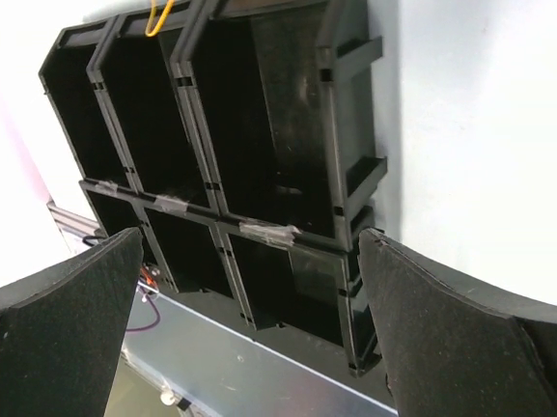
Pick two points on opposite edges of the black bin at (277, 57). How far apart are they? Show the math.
Actual size ≈ 13.0 cm
Opposite edges: (200, 136), (370, 100)
Size in the image = √((370 − 200)² + (136 − 100)²) = 174 px
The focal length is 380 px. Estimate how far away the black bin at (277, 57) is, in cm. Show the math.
Distance = focal length × actual size / size in the image = 380 × 13.0 / 174 = 28.4 cm
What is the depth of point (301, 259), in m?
0.41
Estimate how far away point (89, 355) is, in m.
0.10
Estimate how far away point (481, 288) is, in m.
0.09
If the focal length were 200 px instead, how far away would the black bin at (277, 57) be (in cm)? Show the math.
Distance = focal length × actual size / size in the image = 200 × 13.0 / 174 = 14.9 cm
